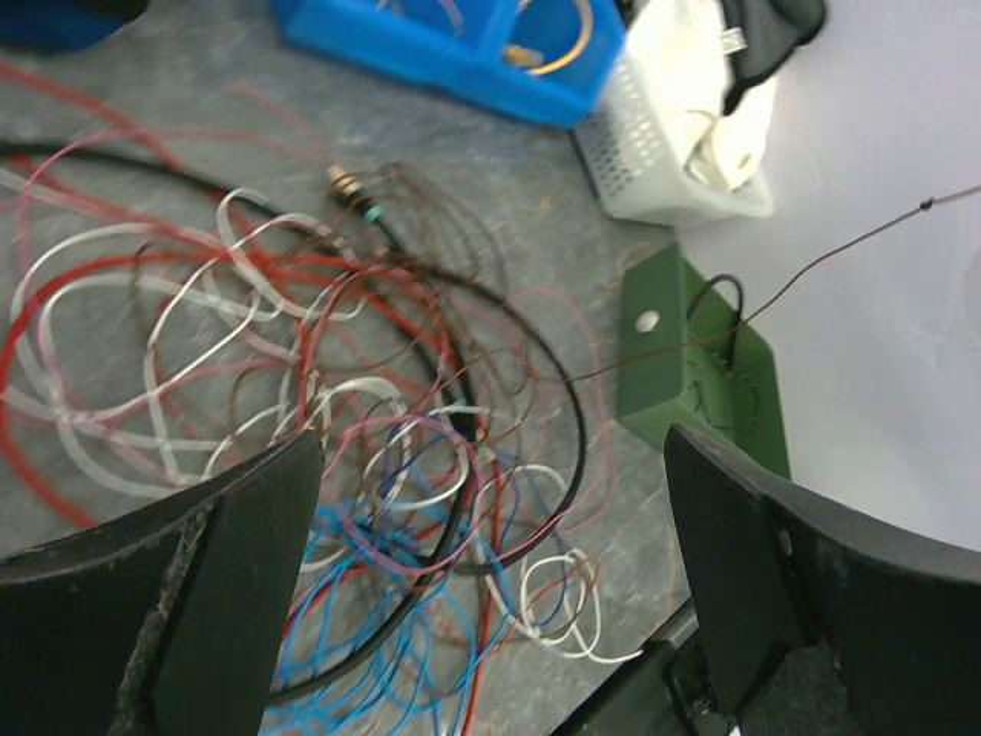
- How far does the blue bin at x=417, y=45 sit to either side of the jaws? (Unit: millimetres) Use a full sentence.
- To line the gripper up with the blue bin at x=417, y=45, it needs to move 56 mm left.
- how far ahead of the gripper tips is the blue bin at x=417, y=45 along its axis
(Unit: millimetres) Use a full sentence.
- The axial distance from the jaws to the blue bin at x=417, y=45 is 368 mm.
